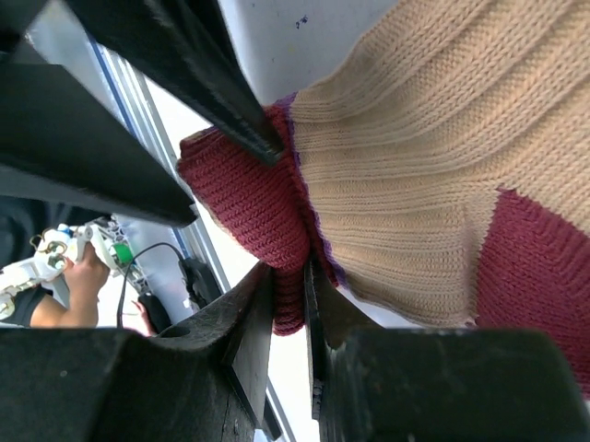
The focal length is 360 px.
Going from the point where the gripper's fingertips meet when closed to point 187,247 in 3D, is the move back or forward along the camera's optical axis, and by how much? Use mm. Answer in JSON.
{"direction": "forward", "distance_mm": 203}

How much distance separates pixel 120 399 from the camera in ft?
0.11

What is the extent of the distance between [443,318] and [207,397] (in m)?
0.07

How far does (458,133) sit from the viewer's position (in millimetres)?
78

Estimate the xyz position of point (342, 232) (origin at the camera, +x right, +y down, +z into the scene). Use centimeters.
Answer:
(1.3, 0.4, 11.7)

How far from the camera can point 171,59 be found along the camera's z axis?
7.7 cm

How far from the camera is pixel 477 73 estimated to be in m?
0.07

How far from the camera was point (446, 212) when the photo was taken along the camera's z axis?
0.09 metres

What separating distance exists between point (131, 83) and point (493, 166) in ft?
0.92

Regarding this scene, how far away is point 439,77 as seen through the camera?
7.5 cm

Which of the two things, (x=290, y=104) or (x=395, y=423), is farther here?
(x=290, y=104)

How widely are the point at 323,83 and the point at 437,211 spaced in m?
0.05

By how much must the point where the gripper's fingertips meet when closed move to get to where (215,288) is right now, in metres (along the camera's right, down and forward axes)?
(-0.072, 0.044, 0.174)

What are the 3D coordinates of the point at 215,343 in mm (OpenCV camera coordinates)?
(-15, 22, 64)

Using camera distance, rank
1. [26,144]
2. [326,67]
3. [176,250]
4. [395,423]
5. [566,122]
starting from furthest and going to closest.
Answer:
1. [176,250]
2. [326,67]
3. [26,144]
4. [566,122]
5. [395,423]

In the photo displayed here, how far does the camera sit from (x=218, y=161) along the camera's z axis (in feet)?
0.38

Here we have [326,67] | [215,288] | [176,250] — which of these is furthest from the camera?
[176,250]

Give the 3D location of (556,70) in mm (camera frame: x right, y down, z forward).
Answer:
(46, -27, 65)

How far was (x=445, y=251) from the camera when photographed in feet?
0.30

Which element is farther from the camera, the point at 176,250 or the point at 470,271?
the point at 176,250

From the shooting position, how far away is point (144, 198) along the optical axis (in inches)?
4.47

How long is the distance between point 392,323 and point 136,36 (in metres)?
0.12

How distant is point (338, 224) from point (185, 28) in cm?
6.9

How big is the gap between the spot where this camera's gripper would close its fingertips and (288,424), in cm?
26.0

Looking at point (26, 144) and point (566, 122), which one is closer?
point (566, 122)

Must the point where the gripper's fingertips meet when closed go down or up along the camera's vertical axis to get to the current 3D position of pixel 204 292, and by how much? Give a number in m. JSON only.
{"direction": "down", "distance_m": 0.051}

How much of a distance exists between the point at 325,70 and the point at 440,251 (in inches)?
2.63
